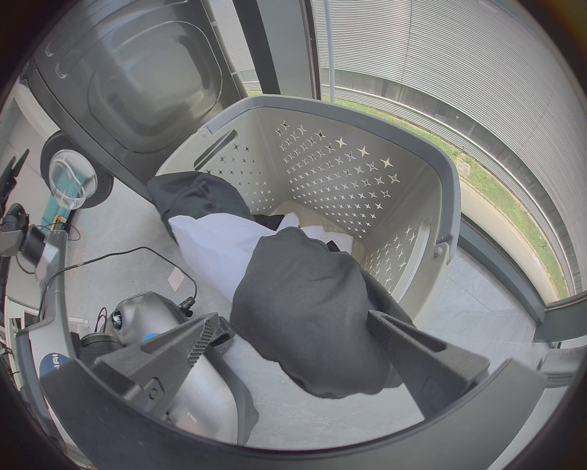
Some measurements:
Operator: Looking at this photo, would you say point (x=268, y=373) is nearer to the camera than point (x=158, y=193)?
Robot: No
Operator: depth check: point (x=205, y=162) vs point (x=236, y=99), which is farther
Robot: Point (x=236, y=99)
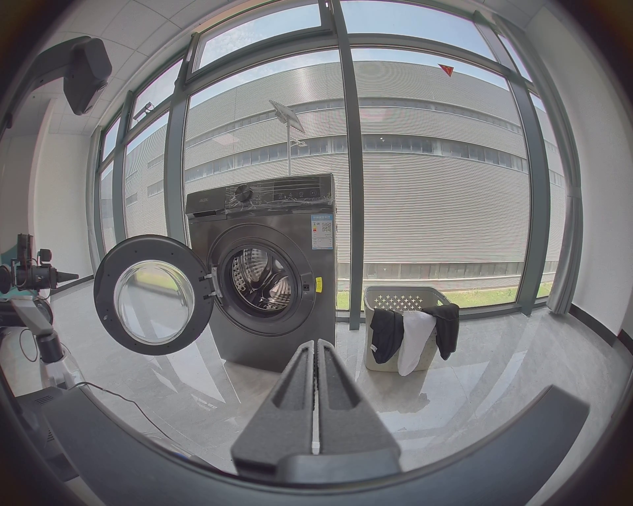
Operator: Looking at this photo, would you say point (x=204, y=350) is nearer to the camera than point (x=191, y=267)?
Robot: No
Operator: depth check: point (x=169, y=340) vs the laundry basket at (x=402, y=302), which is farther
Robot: The laundry basket at (x=402, y=302)
